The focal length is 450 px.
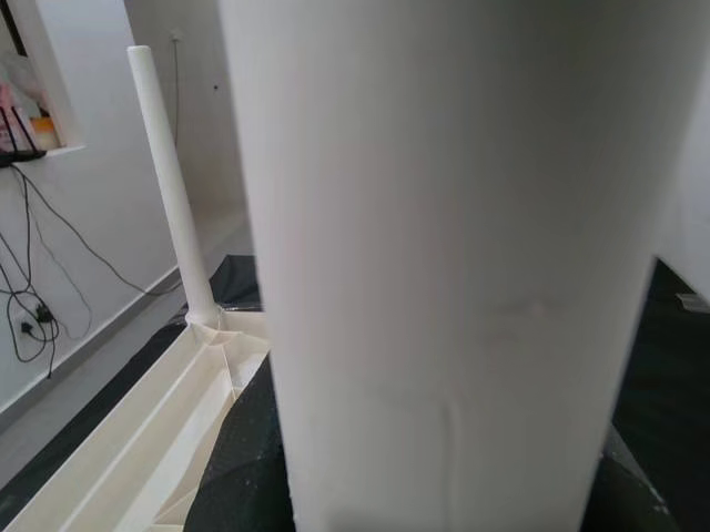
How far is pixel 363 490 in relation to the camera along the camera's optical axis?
71 mm

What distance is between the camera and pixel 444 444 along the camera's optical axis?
6.7cm

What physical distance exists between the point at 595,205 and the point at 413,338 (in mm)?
28

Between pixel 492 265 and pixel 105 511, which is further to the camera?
pixel 105 511

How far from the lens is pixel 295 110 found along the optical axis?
54 mm

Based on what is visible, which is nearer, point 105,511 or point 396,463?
point 396,463

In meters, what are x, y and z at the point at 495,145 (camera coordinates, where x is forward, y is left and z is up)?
(0.051, -0.016, 0.013)

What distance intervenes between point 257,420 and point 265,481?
0.034ft

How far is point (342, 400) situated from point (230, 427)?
0.02 metres

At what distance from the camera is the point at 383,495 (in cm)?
7.1

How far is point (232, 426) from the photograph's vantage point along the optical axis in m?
0.08

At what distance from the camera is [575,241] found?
5.5cm

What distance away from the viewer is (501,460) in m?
0.07

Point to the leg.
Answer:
(454,254)

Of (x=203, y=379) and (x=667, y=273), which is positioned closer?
(x=203, y=379)

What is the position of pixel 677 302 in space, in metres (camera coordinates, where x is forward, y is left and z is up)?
(0.657, -0.473, -0.064)

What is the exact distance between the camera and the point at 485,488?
0.228 ft
